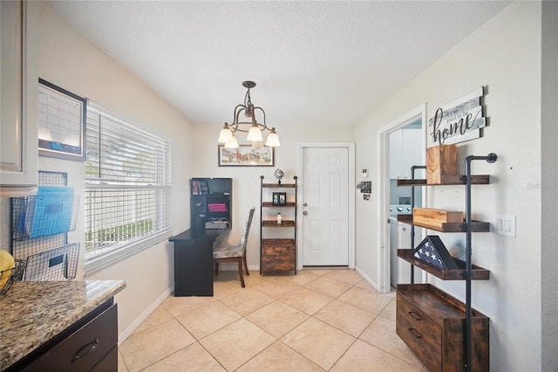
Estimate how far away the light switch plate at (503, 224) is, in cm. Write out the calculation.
Endpoints: (491, 224), (515, 224)
True size ≈ 13.9 cm
Apparent size = 515 - 491 = 24 px
Focal length ≈ 220 px
Depth = focal length * true size / apparent size = 220 * 13.9 / 24 = 127.4 cm
